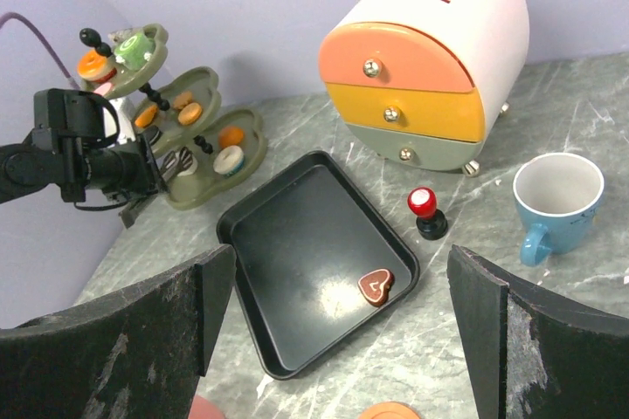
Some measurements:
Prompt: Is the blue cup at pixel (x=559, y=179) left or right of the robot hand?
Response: right

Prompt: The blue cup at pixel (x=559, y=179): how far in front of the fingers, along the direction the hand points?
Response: 0.214 m

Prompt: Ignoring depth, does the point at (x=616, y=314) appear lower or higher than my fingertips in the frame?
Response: lower

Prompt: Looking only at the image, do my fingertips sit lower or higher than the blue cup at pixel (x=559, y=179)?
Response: lower

